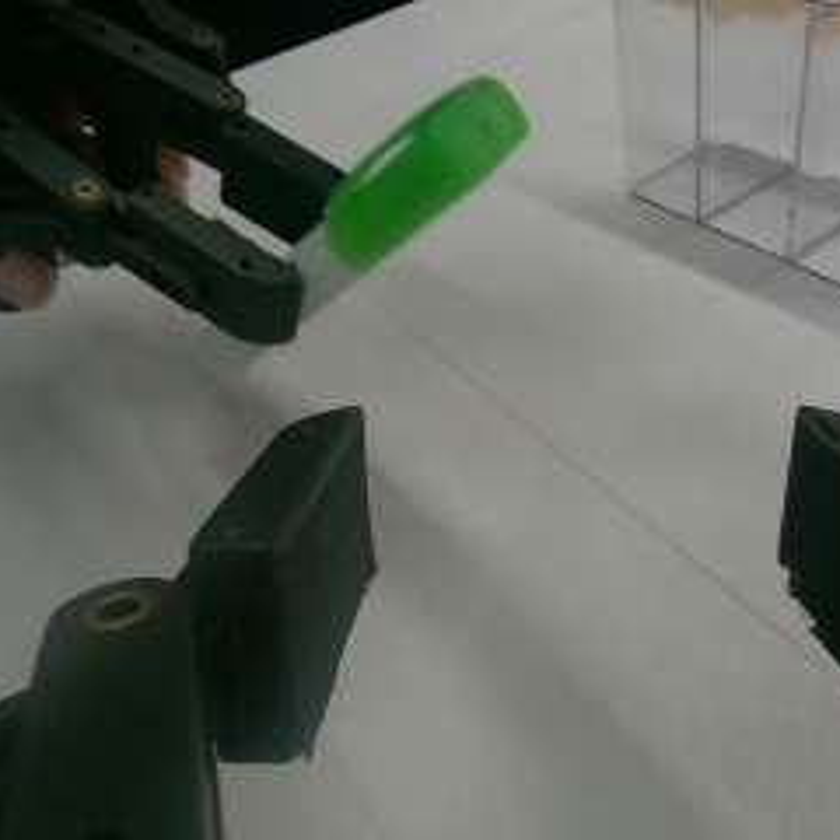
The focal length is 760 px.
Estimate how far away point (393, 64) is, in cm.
46.7
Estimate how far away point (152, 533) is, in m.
0.221
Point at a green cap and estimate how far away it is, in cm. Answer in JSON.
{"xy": [453, 145], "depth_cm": 13.5}
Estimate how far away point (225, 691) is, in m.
0.069
